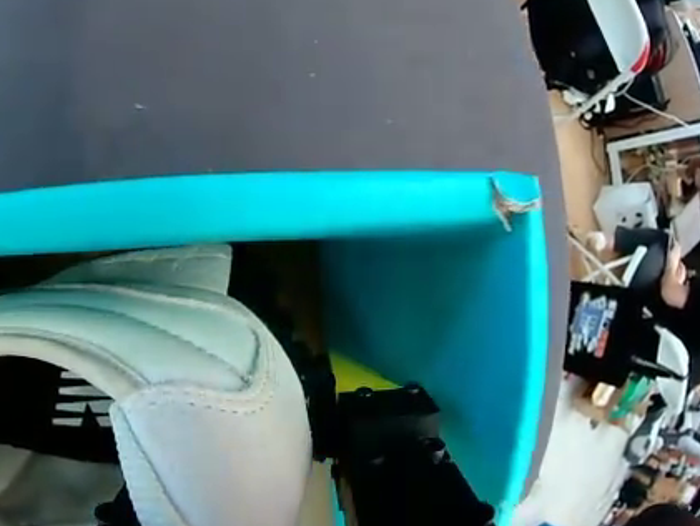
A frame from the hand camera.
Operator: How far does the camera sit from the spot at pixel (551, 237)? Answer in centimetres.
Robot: About 26.6cm.
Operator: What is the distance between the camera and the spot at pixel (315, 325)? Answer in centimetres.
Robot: 18.6cm or so.
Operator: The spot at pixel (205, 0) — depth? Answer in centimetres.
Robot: About 15.2cm from the camera.
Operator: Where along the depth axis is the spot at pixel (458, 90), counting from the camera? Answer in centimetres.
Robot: The camera is 22.0cm from the spot at pixel (458, 90).
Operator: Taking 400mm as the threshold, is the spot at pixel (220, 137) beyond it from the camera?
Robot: no
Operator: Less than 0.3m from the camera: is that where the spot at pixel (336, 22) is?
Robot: yes
